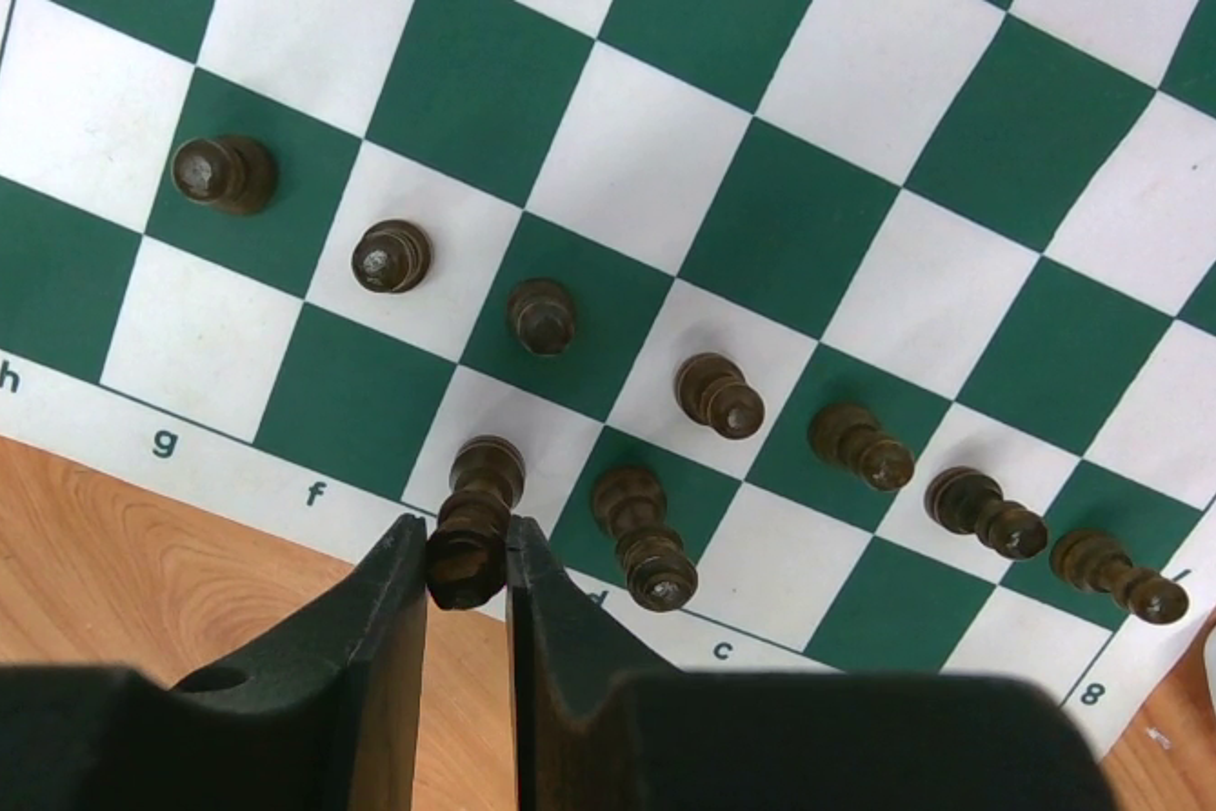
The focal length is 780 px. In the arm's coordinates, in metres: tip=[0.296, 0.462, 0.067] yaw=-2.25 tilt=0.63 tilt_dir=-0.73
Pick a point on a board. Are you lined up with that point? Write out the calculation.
Board: at (916, 200)
Where the gripper would land if it went straight down: (468, 534)
Gap right in the image ≈ 0.098 m
Gap up in the image ≈ 0.064 m
Image right, in the arm's axes = (cos(yaw), sin(yaw)) = (cos(-2.25), sin(-2.25)) = (-0.628, -0.778)
Image up, in the arm's axes = (-sin(yaw), cos(yaw)) = (0.778, -0.628)
Move = gap right × image right + gap up × image up = 0.098 × (-0.628, -0.778) + 0.064 × (0.778, -0.628) = (-0.012, -0.116) m
New position = tip + move = (0.296, 0.462) + (-0.012, -0.116) = (0.284, 0.346) m
Distance to move = √((-0.012)² + (-0.116)²) = 0.117 m
Lined up (within 0.02 m)? 0.117 ≥ 0.02, so no
